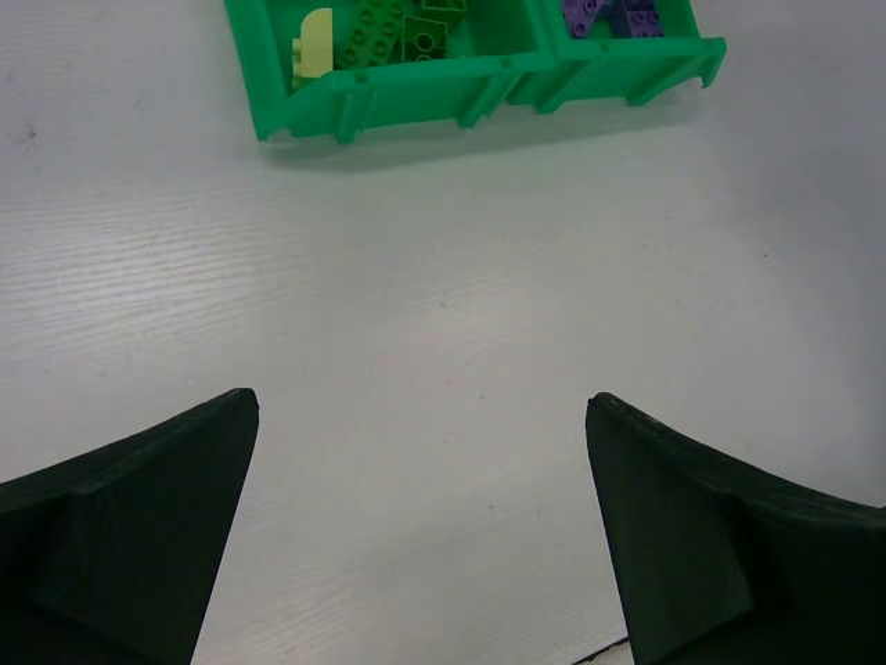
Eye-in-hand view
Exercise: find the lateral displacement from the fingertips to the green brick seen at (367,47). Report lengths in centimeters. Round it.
left: 4 cm
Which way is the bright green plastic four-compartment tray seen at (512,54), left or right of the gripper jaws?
right
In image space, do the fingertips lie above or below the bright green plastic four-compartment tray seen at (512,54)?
below
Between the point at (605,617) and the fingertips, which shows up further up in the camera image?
the fingertips
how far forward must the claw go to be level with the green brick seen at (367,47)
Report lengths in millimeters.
299 mm
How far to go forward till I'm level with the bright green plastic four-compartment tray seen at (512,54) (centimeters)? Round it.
25 cm
